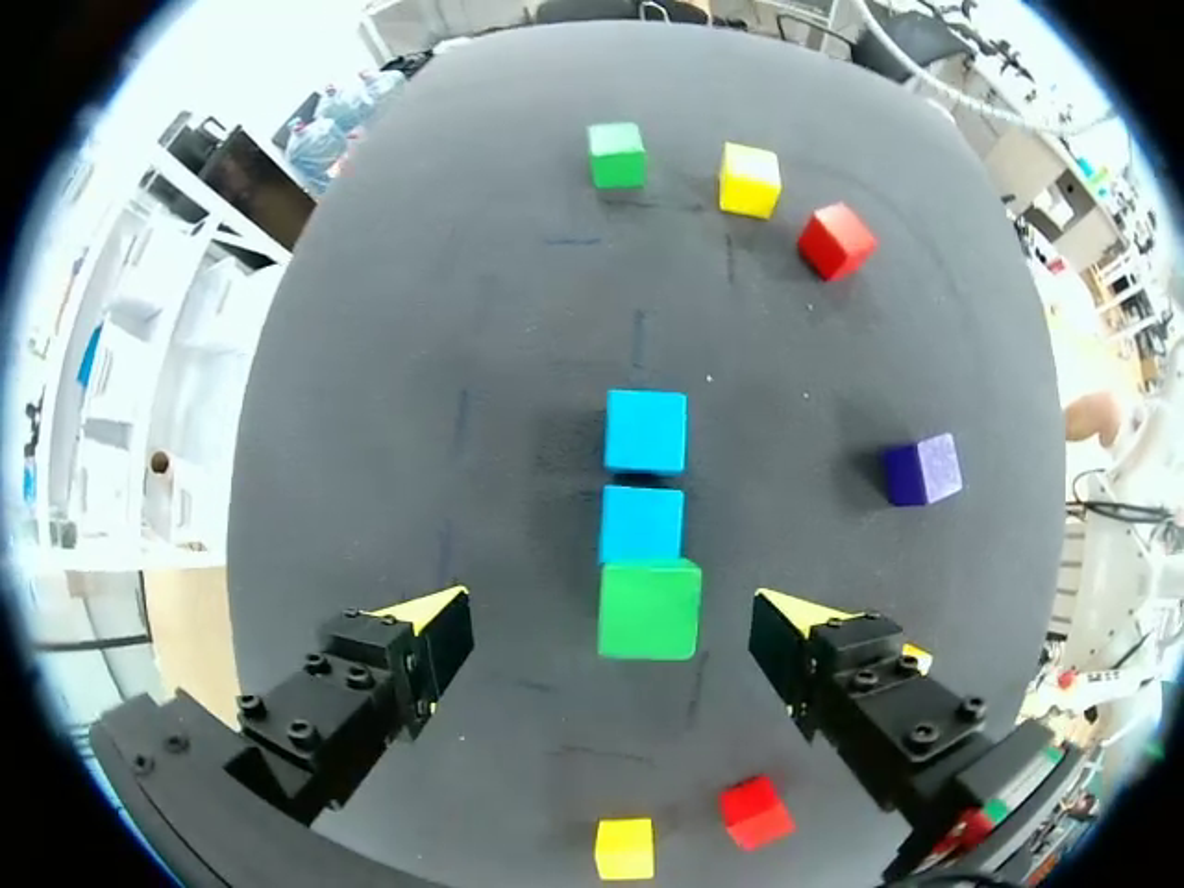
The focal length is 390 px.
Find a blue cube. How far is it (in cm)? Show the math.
Location: (648, 420)
Edge pixels: (644, 472), (648, 390)
Size in the image = sqrt((648 - 644)^2 + (472 - 390)^2) = 82 px
Actual size: about 3.2 cm
Distance from the camera = focal length * actual size / size in the image = 390 * 3.2 / 82 = 15.2 cm
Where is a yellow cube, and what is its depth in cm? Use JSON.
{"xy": [750, 174], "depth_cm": 16.1}
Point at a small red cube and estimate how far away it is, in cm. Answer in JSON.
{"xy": [837, 241], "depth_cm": 15.4}
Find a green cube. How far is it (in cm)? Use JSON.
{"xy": [652, 600], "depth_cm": 11.2}
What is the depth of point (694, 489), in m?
0.17
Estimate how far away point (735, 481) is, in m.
0.17
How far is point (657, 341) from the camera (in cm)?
18.3
